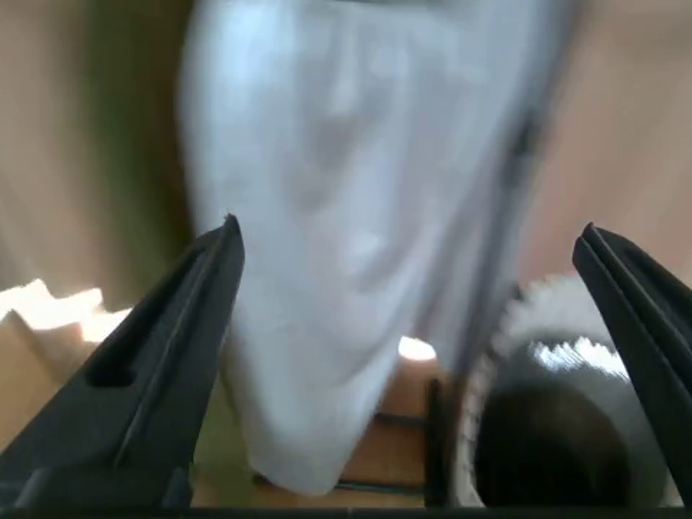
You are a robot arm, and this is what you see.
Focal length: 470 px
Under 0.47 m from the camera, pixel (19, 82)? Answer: nope
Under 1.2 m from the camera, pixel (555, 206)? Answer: yep
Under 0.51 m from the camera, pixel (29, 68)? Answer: nope
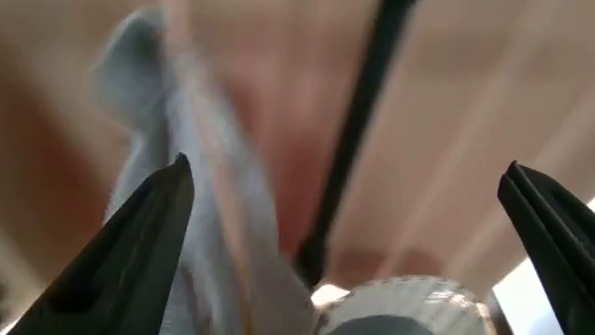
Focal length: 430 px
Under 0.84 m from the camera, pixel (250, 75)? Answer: yep
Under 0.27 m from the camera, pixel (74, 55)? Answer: nope
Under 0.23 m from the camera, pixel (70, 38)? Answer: nope
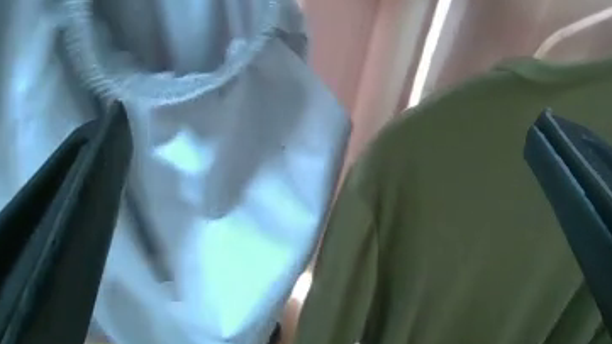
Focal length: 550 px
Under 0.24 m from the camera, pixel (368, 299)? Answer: nope
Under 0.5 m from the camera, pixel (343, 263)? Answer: yep
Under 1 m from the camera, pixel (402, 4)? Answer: yep
